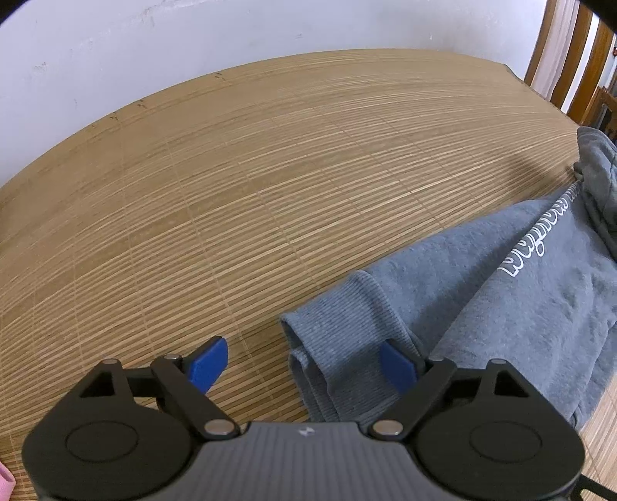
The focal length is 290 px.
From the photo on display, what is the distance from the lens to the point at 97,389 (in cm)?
7.0

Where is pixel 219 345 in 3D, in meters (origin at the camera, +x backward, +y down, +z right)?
(-0.126, 0.035, -0.042)

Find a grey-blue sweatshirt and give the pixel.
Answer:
(482, 277)

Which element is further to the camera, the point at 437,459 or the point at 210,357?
the point at 210,357

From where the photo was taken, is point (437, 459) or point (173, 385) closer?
point (437, 459)

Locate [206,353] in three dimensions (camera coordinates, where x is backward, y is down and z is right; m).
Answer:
(-0.113, 0.035, -0.044)

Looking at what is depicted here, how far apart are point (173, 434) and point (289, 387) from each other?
13.2 cm

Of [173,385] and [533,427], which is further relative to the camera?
[173,385]

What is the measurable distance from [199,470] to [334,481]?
0.084 feet

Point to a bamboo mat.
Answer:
(231, 192)

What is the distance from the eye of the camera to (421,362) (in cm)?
10.1

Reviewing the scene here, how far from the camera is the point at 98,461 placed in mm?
37

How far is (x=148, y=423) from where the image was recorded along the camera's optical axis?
0.05 meters

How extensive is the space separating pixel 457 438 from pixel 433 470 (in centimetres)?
1.2

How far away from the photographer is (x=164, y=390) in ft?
0.24

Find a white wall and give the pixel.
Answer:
(193,46)

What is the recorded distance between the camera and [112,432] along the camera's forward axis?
0.05 meters

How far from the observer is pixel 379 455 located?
0.05 metres

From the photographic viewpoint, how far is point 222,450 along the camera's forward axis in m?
0.05

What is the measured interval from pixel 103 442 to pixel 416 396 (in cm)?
8.1
